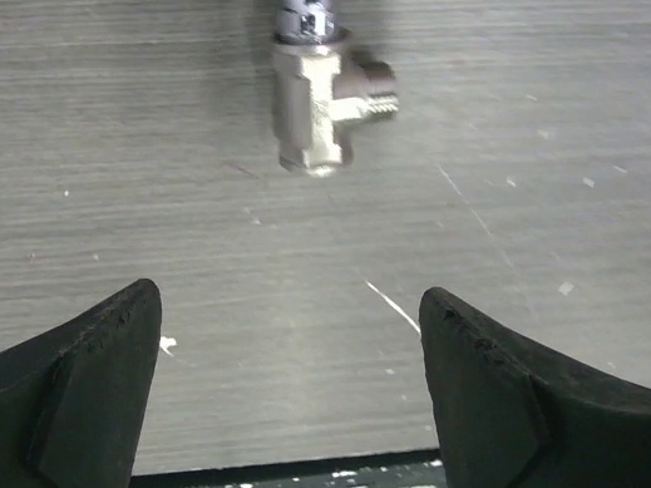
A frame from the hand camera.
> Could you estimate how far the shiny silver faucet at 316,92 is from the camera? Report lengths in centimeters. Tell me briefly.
The estimated depth of the shiny silver faucet at 316,92 from the camera is 16.7 cm.
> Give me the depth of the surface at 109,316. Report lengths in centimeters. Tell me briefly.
Measured from the camera, the surface at 109,316 is 11.2 cm away.
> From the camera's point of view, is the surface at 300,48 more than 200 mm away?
no
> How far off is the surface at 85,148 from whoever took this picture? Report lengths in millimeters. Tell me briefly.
The camera is separated from the surface at 85,148 by 189 mm.
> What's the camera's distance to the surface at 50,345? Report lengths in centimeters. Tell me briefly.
The camera sees the surface at 50,345 at a depth of 9.6 cm.
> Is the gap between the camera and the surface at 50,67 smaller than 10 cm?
no
